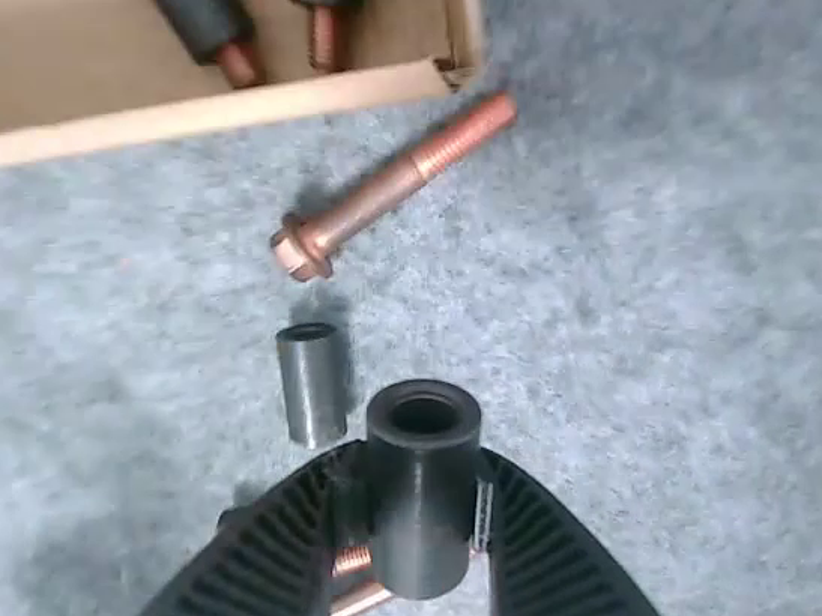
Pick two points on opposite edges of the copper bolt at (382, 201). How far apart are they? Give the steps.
True size ~ 6.8 cm
Edges: (278, 262), (495, 136)
Size in the image = sqrt((495 - 278)**2 + (262 - 136)**2) = 251 px
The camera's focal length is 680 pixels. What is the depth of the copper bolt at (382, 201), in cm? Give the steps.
Depth = focal length * true size / size in the image = 680 * 6.8 / 251 = 18.4 cm
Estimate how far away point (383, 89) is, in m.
0.117
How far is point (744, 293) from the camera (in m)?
0.197
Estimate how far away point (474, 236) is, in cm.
19.5
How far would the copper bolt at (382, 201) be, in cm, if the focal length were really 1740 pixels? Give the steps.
Depth = focal length * true size / size in the image = 1740 * 6.8 / 251 = 47.1 cm
